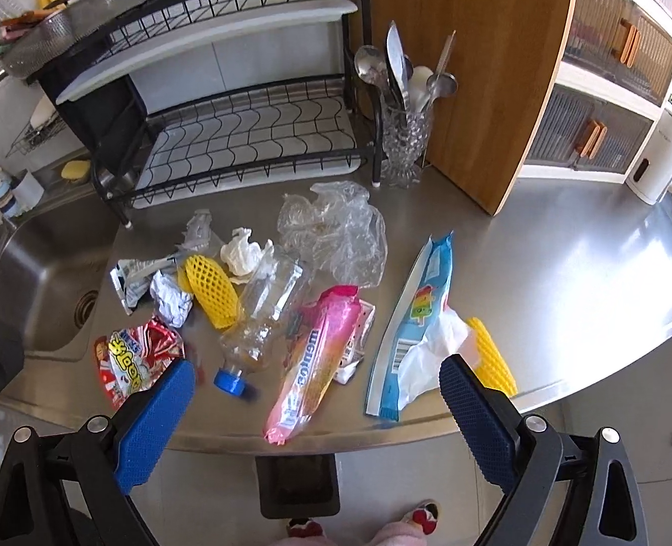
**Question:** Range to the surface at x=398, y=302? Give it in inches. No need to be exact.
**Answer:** 13 in

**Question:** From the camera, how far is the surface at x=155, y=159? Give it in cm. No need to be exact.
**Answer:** 44 cm

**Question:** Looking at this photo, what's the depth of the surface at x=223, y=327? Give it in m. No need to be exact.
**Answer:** 0.32 m

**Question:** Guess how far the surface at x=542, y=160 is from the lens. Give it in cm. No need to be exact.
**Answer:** 41 cm

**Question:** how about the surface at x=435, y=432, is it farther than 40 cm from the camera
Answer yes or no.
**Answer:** no

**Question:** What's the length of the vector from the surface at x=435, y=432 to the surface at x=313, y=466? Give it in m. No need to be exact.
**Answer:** 0.66 m

